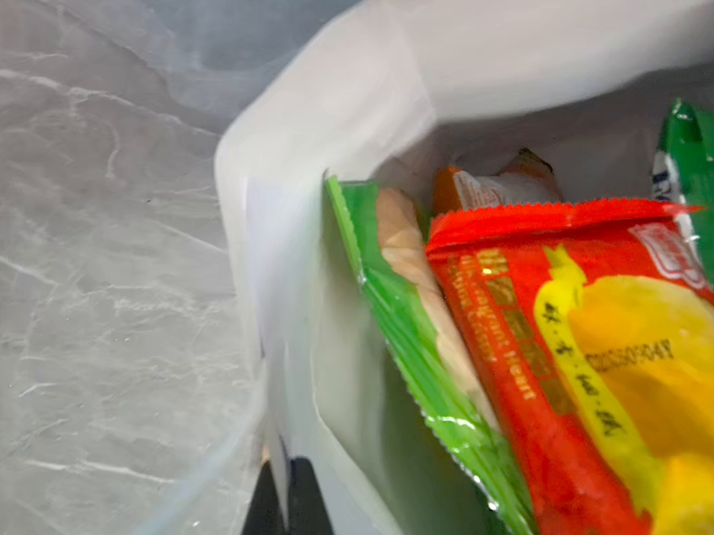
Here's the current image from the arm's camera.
Q1. I'm checking: the spot at [190, 247] further than 20 inches from the camera?
A1. No.

Q2. Please estimate how far the spot at [651, 411] lies from the spot at [126, 96].
A2. 13.4 inches.

Q3. Compared with the spot at [651, 411], is the spot at [16, 171] closer to the camera?
A3. No.

Q4. How far away from the viewer does the spot at [126, 96] sit?
A4. 12.2 inches.

Q5. What depth does the camera see the spot at [86, 158] at?
A5. 12.0 inches.

